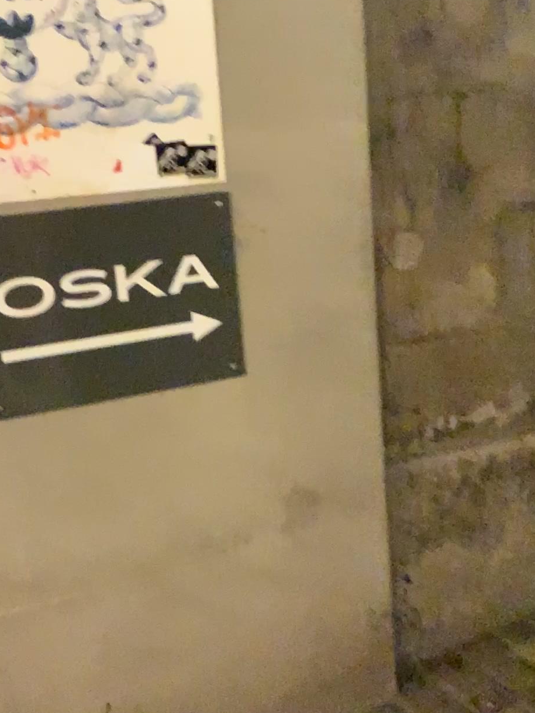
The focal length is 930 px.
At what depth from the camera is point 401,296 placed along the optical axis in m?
2.24

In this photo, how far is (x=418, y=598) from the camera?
94.6 inches

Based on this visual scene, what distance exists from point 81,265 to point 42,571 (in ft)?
2.10

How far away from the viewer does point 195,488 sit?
79.5 inches

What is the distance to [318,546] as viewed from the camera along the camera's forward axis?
2.17 m

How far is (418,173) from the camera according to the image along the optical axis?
2212 mm

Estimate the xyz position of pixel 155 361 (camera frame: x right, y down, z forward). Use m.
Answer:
(-0.23, 0.01, 1.93)

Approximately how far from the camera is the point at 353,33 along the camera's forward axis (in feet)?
6.47

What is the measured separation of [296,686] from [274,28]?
1.49 metres

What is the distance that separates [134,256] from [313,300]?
1.39 feet

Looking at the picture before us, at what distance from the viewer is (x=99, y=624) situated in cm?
198

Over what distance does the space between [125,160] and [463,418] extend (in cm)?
109

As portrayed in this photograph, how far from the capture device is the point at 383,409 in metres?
2.21

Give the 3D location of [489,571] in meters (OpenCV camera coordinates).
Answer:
(0.58, 0.57, 2.48)

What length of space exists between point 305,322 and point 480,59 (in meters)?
0.77

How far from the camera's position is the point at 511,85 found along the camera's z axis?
89.5 inches

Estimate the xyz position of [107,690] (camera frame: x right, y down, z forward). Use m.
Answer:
(-0.35, 0.73, 2.01)
